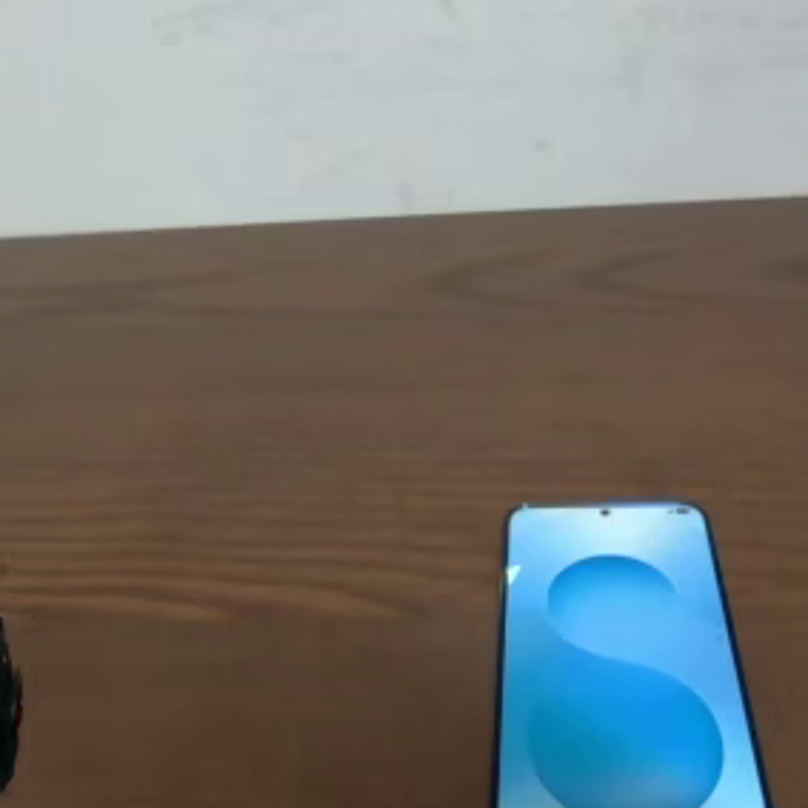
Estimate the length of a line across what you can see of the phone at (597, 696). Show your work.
Physical size: about 7.3 cm
Opposite edges: (501, 696), (746, 696)
Size in the image = 746 - 501 = 245 px
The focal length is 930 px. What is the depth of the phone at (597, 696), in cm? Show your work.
Distance = focal length * physical size / size in the image = 930 * 7.3 / 245 = 27.7 cm
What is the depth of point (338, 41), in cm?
55.4
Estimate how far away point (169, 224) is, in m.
0.624
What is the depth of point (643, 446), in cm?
39.2
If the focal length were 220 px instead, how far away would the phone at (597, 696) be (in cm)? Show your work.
Distance = focal length * physical size / size in the image = 220 * 7.3 / 245 = 6.6 cm
